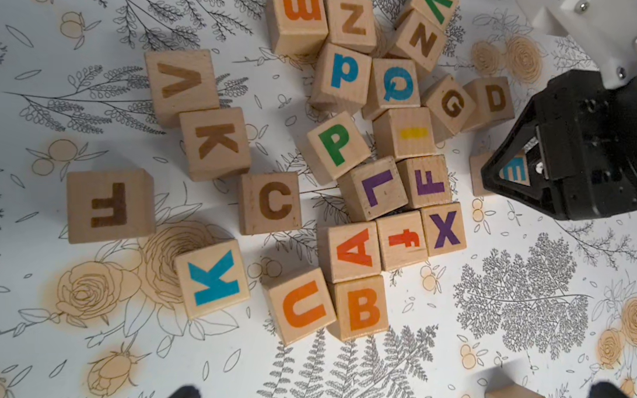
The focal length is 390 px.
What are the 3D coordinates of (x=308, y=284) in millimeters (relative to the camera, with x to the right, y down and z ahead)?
(-3, 43, 219)

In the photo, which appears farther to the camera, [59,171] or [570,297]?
[570,297]

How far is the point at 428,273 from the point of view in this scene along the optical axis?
26.9 centimetres

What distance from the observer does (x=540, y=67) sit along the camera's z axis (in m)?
0.311

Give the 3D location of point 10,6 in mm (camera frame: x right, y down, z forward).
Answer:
(-152, -92, 227)

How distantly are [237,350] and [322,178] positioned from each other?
0.102 meters

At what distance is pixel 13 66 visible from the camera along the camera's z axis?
225mm

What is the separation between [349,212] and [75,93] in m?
0.159

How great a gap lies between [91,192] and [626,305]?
0.400m

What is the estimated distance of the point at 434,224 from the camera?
0.789 feet

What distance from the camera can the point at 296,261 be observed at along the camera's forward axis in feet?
0.814

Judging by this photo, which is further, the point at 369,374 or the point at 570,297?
the point at 570,297

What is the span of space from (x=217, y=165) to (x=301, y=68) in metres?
0.088

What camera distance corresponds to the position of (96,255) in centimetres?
22.6

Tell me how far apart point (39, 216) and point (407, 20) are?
228 mm

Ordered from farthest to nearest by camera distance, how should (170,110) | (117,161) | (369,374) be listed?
(369,374)
(117,161)
(170,110)

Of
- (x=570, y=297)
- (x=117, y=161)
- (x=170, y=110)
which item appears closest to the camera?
(x=170, y=110)

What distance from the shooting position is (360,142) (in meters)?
0.232

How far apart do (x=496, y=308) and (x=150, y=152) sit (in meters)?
0.250

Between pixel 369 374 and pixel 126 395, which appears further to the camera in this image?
pixel 369 374

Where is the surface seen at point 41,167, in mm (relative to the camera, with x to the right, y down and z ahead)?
(-134, -15, 224)

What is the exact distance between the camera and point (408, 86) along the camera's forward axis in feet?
0.799

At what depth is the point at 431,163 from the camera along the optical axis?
24.4cm
